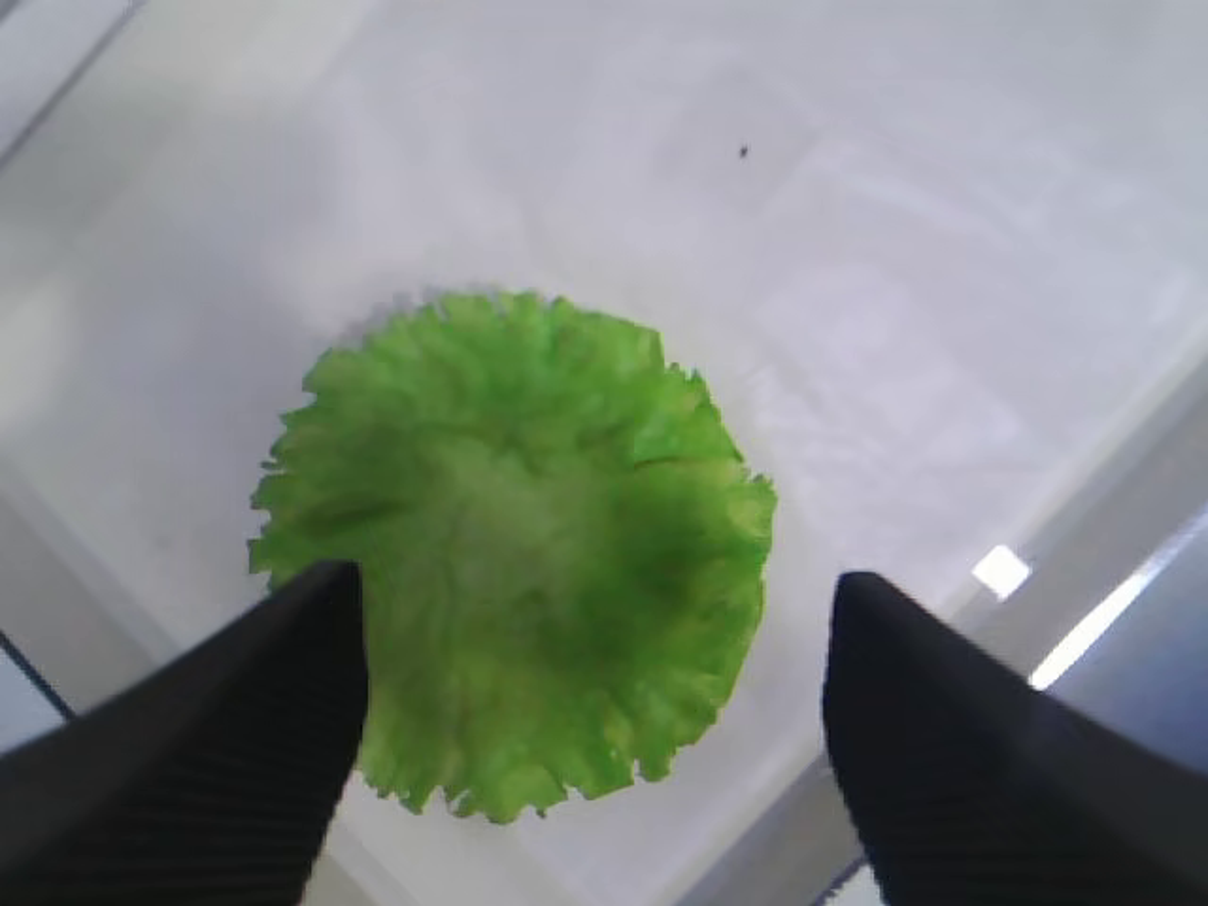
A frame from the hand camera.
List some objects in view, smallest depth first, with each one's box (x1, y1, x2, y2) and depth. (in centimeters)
green lettuce leaf: [249, 294, 776, 821], 20.1 cm
white plastic tray: [0, 0, 1208, 906], 21.7 cm

